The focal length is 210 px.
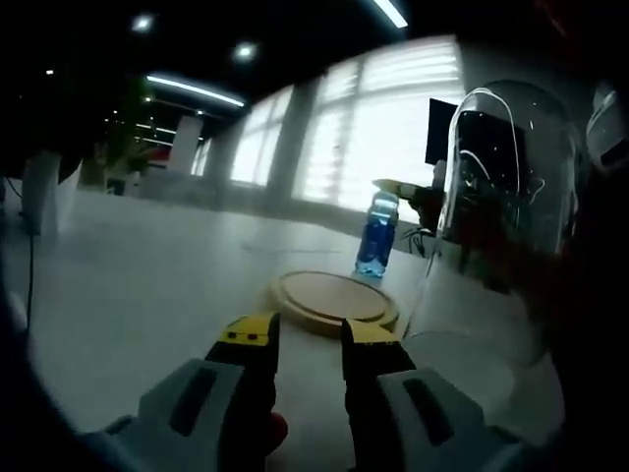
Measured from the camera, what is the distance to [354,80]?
1887 millimetres

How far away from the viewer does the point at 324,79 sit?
7.437ft

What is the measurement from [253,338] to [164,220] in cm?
59.8

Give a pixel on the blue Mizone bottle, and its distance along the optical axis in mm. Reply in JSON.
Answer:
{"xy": [376, 236], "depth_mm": 429}

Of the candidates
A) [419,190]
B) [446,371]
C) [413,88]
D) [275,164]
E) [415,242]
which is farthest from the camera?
[275,164]

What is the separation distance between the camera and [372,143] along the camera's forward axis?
167.8 centimetres

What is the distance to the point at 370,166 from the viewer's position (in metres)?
1.69

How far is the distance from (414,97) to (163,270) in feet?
6.27

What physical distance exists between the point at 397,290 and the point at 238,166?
417.4 centimetres

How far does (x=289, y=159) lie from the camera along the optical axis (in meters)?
2.58

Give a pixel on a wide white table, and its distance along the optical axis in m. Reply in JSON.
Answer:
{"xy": [147, 285], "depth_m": 0.169}

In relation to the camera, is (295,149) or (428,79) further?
(295,149)

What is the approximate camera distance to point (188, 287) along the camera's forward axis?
7.99 inches

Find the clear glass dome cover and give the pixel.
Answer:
(496,226)

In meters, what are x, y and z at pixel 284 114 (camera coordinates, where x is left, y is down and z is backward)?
(0.556, -1.776, -2.847)

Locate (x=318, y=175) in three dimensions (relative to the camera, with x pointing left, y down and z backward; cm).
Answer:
(1.5, -56.6, -214.9)

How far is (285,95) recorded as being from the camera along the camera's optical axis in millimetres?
2938

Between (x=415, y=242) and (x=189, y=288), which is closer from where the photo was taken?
(x=189, y=288)

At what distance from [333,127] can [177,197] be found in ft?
5.77

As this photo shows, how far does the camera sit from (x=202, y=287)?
21.6cm

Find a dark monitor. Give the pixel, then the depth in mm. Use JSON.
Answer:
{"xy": [442, 133], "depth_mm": 818}
